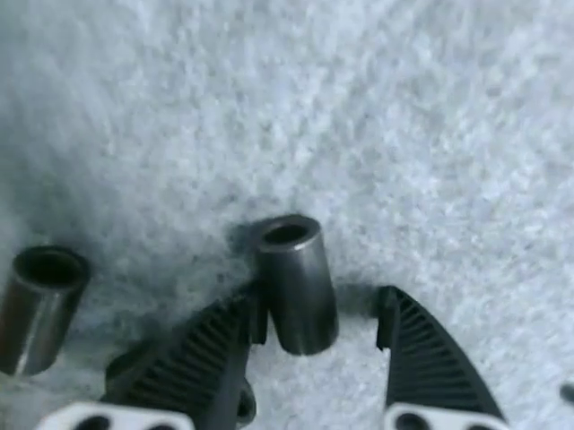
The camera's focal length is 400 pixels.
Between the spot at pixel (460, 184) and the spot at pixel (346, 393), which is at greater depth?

Comparing the spot at pixel (460, 184) with the spot at pixel (346, 393), the object at greater depth is the spot at pixel (346, 393).

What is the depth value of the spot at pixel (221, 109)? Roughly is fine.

The camera is separated from the spot at pixel (221, 109) by 104 mm.

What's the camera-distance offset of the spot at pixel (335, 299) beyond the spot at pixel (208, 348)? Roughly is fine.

The depth of the spot at pixel (335, 299) exceeds that of the spot at pixel (208, 348) by 37 mm.

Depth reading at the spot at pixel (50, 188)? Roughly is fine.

In camera coordinates, the spot at pixel (50, 188) has a depth of 115 mm.

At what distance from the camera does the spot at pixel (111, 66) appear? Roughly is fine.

From where the picture was taken, the spot at pixel (111, 66) is about 100 mm away.

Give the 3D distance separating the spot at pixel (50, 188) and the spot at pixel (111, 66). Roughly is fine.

Taking depth into account, the spot at pixel (50, 188) and the spot at pixel (111, 66) are 41 mm apart.

